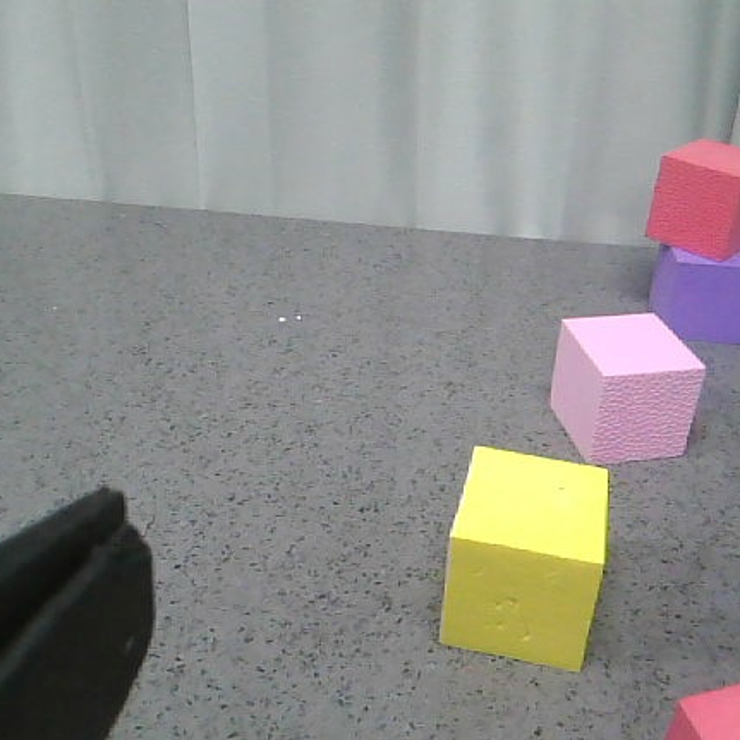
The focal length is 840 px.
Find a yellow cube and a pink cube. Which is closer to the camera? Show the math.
Yellow cube: pixel (527, 536), depth: about 32.7 cm
Pink cube: pixel (627, 378), depth: about 44.2 cm
Depths: 32.7 < 44.2
Closer to the camera: yellow cube
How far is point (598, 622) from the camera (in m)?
0.374
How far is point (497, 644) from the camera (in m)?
0.350
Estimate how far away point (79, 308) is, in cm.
57.4
